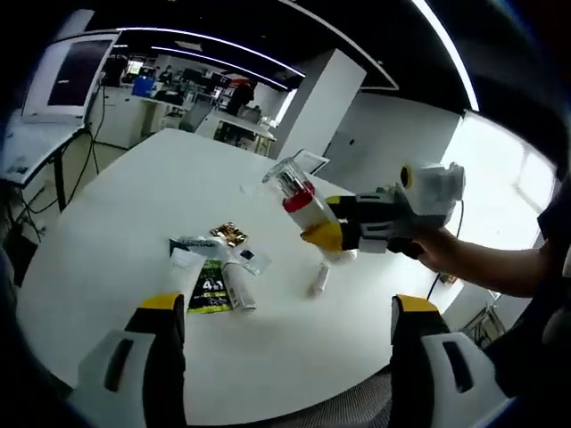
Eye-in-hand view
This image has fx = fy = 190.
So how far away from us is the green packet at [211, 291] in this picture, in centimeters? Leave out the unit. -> 25.6
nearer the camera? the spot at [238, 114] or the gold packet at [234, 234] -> gold packet at [234, 234]
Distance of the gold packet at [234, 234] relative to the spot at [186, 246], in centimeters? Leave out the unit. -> 11.9
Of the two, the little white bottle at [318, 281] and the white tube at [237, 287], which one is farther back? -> little white bottle
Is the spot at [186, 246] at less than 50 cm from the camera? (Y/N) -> Y
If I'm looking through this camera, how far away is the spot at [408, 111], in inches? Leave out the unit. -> 94.3
